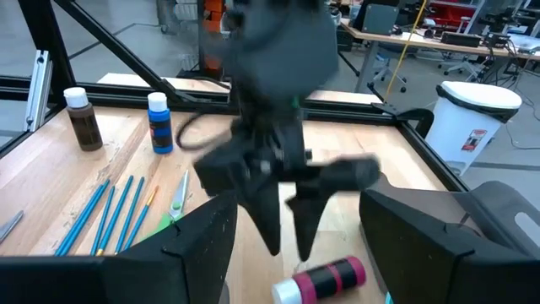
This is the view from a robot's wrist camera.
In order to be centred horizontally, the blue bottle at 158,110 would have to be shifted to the right.
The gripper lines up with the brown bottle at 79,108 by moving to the left.
